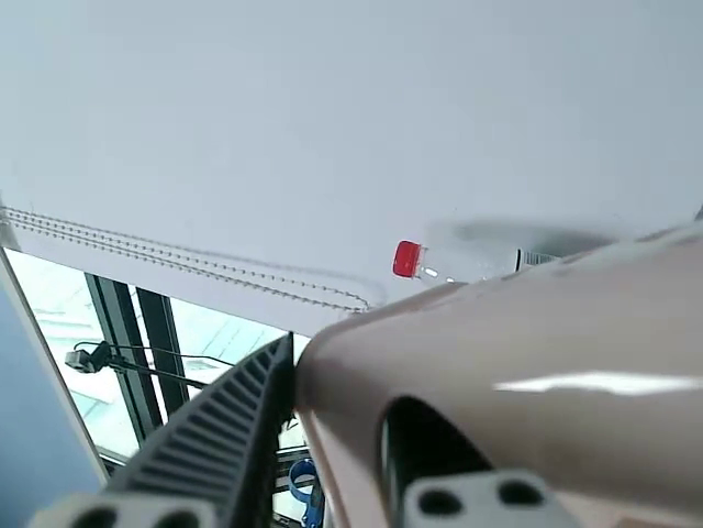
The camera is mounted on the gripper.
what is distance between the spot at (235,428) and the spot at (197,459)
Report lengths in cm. Just about 1.3 cm.
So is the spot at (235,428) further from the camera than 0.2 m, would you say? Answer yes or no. no
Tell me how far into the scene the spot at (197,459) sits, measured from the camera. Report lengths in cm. Somewhere near 10.6 cm.
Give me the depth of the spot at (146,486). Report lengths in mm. It's about 97 mm away.
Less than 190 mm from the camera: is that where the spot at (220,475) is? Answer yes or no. yes
